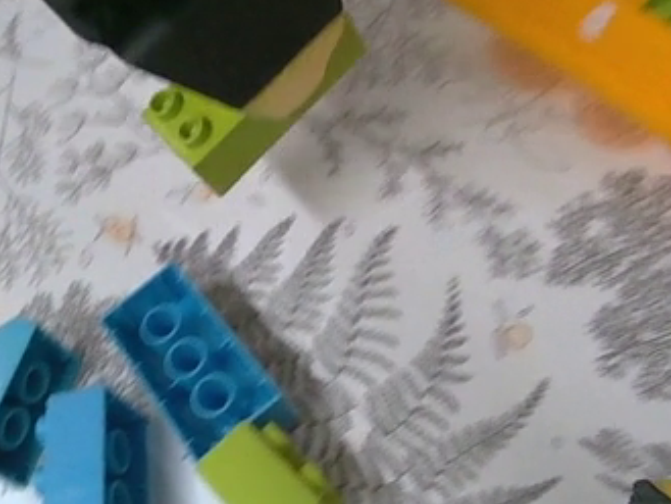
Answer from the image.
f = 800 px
Question: From where this photo was taken, how far away is the dark blue brick at x=198, y=356? Report lengths in mm. Leave out the unit.
Answer: 250

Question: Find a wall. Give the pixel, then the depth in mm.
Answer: no wall in view

Question: Find a green brick. Give the pixel, then the depth in mm.
Answer: x=276, y=494, 207 mm

